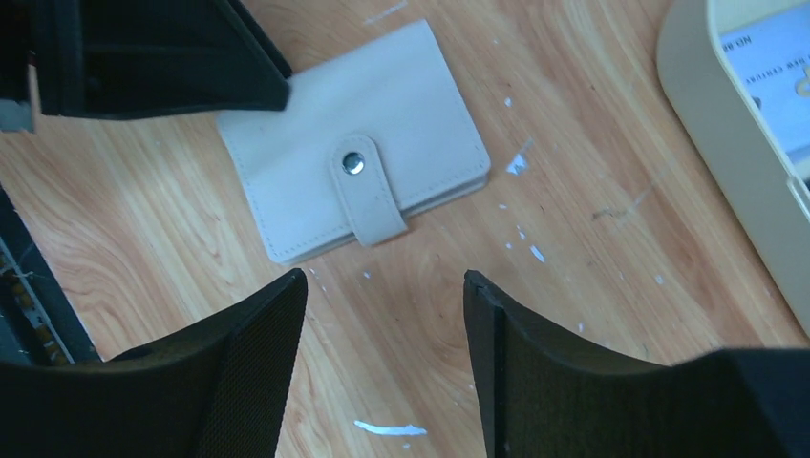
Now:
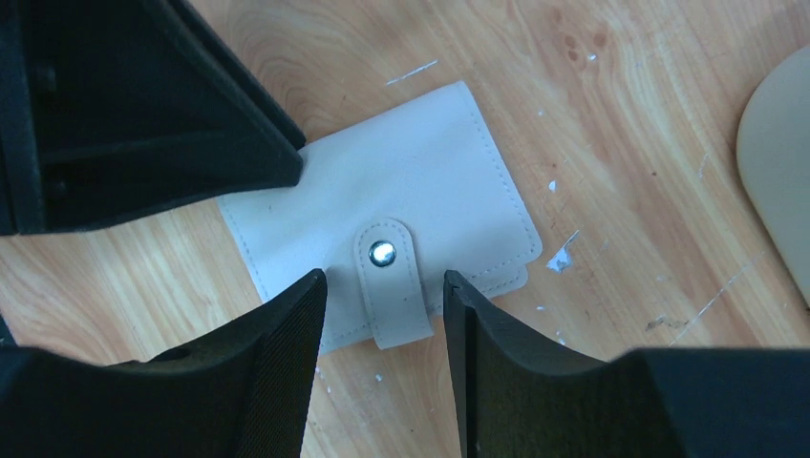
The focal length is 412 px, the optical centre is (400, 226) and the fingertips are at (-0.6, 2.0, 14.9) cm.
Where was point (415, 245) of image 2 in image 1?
[381, 155]
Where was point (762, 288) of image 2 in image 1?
[685, 178]
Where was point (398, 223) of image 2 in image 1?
[366, 137]
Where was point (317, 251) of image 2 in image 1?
[301, 165]
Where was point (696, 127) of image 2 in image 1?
[625, 47]
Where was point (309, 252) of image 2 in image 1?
[294, 166]
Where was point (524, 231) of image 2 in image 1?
[474, 149]
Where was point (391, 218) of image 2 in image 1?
[360, 134]
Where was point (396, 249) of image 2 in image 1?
[364, 158]
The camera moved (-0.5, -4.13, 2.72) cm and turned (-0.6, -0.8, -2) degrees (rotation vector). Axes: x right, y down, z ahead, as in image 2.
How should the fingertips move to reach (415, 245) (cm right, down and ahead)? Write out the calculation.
In image 1: (381, 155)
Lens distortion: small
Corrected for the turn = (381, 155) rotated by (0.6, 0.8, 2) degrees = (389, 150)
Disparity in y = 150 - 245 = -95 px
Pixels from centre = 150 - 226 = -76 px
Depth = (focal length · move down - pixels from centre · move ahead) / disparity = (412 · (-4.13) - (-76) · 2.72) / (-95) = (-1701.56 - (-206.72)) / (-95) = -1494.84 / (-95) = 15.7 cm
Right of the camera = (x - centre x) · depth / focal length = (415 - 400) · 15.7 / 412 = 0.6 cm
Down from the camera = (y - centre y) · depth / focal length = (245 - 226) · 15.7 / 412 = 0.7 cm
Offset = (right, down, depth) - fingertips = (0.6, 0.7, 15.7) - (-0.6, 2.0, 14.9) = (1.2, -1.3, 0.8) cm
Between the fingers? maybe
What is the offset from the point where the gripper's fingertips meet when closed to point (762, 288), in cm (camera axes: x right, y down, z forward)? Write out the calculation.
In image 1: (685, 178)
Lens distortion: small
Corrected for the turn = (685, 178) rotated by (0.6, 0.8, 2) degrees = (696, 183)
Disparity in y = 183 - 288 = -105 px
Pixels from centre = 183 - 226 = -43 px
Depth = (focal length · move down - pixels from centre · move ahead) / disparity = (412 · (-4.13) - (-43) · 2.72) / (-105) = (-1701.56 - (-116.96)) / (-105) = -1584.6 / (-105) = 15.1 cm
Right of the camera ≈ 13.5 cm
Down from the camera ≈ 2.3 cm
Offset = (right, down, depth) - fingertips = (13.5, 2.3, 15.1) - (-0.6, 2.0, 14.9) = (14.1, 0.3, 0.2) cm
Between the fingers? no
